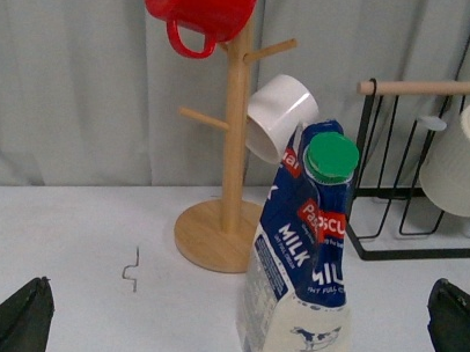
**Question:** open gripper how much for the cap at (332, 154)? [centimeters] No need to be exact. Digits only.
**Answer:** 3

**Question:** Depth reading at the cap at (332, 154)? [centimeters] No need to be exact. Digits only.
**Answer:** 27

